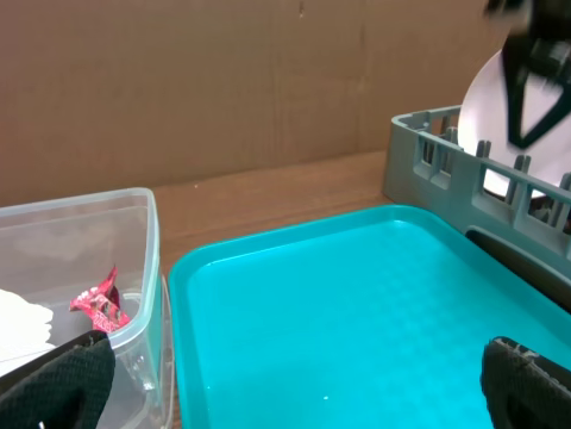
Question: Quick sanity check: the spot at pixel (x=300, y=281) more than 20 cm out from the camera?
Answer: yes

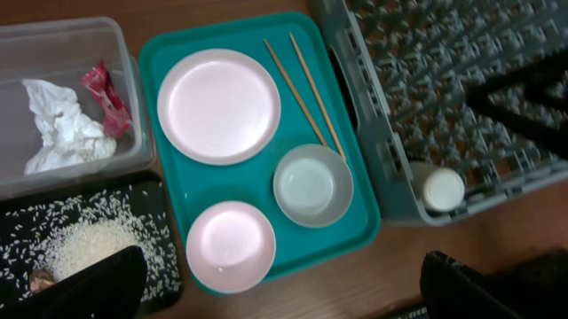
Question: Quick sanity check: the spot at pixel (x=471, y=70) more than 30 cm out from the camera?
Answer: yes

